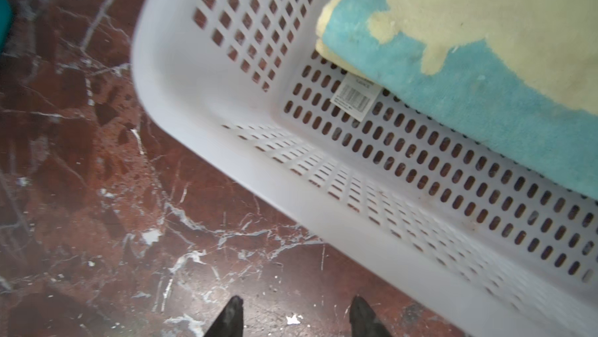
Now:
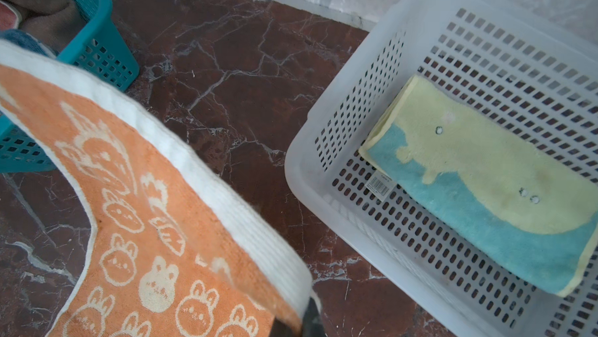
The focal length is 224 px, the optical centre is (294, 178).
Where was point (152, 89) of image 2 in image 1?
[34, 31]
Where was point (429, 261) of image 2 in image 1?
[443, 200]
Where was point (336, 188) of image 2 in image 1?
[290, 115]
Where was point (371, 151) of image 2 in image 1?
[327, 36]
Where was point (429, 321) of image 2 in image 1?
hidden
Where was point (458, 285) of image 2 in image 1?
[492, 229]
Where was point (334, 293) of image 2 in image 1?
[306, 263]
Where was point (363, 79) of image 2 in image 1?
out of view
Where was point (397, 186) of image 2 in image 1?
[383, 91]
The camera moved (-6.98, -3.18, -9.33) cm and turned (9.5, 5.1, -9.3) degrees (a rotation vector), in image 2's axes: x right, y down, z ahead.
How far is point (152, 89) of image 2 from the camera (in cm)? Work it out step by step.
Match in image 1: (34, 31)
Lens distortion: small, but non-square pixels can throw off triangulation
Depth by eye ≈ 34.5 cm
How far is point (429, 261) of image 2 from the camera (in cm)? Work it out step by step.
Match in image 1: (443, 200)
Lens distortion: small
With the camera's turn undone = (443, 200) rotated by (-9.5, -5.1, 9.3) degrees = (413, 258)
Parallax in x = 413 - 429 = -16 px
Pixels from centre = 413 - 294 = 119 px
Depth = (focal length × move right - pixels from centre × move ahead) / parallax = (224 × (-6.98) - 119 × (-9.33)) / (-16) = (-1563.52 - (-1110.27)) / (-16) = -453.25 / (-16) = 28.3 cm
